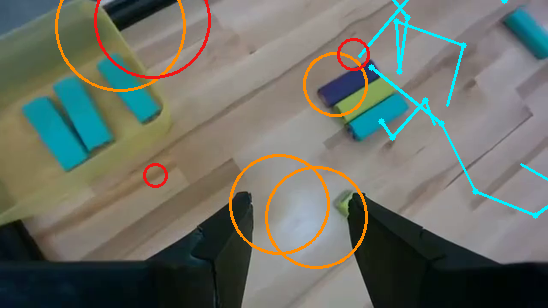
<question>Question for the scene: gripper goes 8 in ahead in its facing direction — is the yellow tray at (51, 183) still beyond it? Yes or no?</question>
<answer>No.</answer>
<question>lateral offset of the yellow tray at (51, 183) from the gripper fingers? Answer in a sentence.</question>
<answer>The side offset from the fingertips to the yellow tray at (51, 183) works out to 9.3 in left.</answer>
